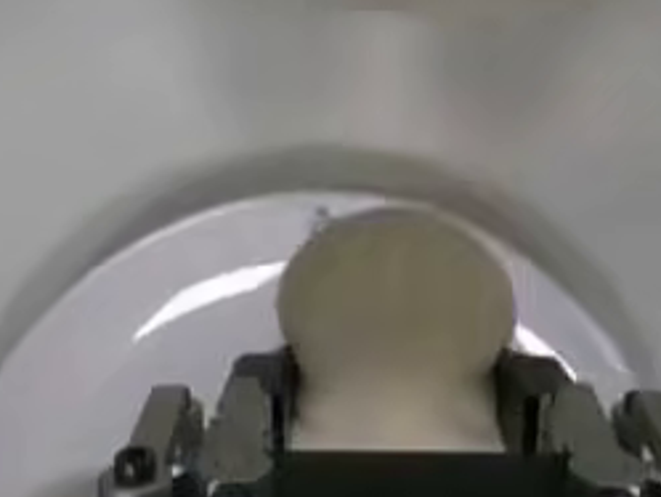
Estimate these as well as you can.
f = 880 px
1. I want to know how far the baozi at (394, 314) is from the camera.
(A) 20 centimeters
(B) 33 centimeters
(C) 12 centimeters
A
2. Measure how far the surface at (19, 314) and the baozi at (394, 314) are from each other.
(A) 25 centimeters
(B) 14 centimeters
A
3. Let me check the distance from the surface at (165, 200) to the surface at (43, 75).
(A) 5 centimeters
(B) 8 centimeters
B
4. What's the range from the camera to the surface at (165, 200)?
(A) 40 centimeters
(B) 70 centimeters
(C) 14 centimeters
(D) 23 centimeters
A
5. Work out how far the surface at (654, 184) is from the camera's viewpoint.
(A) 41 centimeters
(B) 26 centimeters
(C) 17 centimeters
A
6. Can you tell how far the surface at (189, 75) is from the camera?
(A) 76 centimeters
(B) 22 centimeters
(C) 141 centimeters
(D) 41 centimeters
D
